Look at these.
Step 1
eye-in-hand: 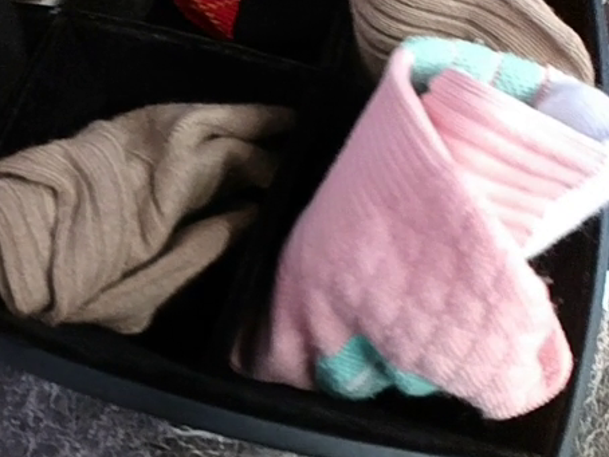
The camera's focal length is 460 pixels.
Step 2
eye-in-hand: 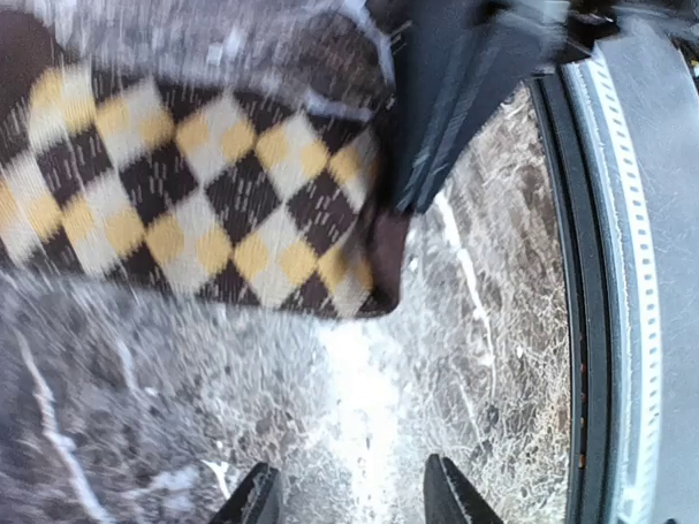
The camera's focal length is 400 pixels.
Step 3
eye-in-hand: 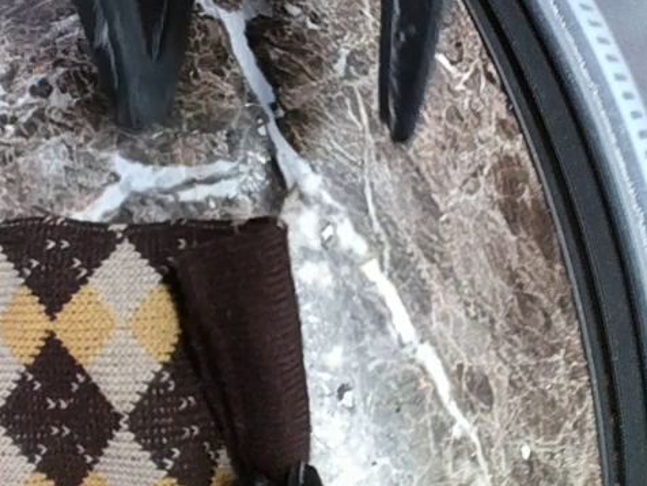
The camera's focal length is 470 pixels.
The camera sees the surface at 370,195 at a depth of 12.6cm.
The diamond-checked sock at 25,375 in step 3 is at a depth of 7.6cm.
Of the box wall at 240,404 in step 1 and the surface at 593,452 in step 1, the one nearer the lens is the box wall at 240,404 in step 1.
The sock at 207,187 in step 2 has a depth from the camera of 12.7cm.
